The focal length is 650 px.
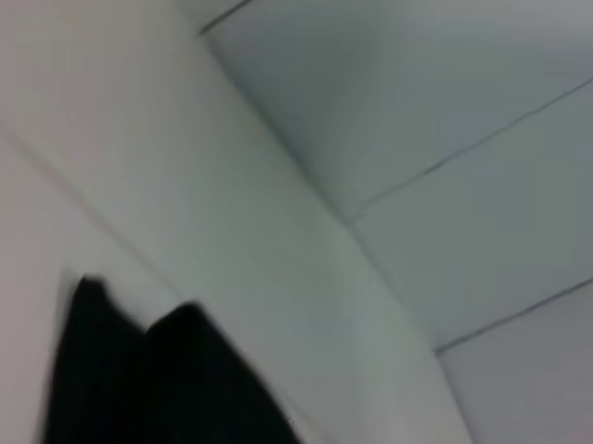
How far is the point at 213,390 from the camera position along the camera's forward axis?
29.9 centimetres

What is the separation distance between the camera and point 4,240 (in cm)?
28.1

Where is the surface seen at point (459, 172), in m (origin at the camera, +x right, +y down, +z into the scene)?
(0.260, -0.079, 1.061)

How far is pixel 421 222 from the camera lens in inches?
43.53

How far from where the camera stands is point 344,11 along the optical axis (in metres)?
0.90

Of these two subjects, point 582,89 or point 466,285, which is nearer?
point 582,89

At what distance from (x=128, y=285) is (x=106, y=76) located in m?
0.21

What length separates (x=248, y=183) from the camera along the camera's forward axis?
69.7 centimetres

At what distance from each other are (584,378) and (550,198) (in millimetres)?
304

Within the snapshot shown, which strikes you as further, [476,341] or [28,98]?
[476,341]

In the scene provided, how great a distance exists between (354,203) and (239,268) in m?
0.56

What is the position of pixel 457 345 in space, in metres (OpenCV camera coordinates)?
(0.309, 0.238, 1.264)

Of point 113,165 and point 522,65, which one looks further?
point 522,65

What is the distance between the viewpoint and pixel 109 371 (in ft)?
0.94

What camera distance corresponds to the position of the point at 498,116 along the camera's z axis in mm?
1014

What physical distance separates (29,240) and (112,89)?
222mm

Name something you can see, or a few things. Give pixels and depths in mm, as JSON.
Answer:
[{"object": "shirt", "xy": [153, 404], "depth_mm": 270}]

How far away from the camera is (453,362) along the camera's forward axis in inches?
49.06
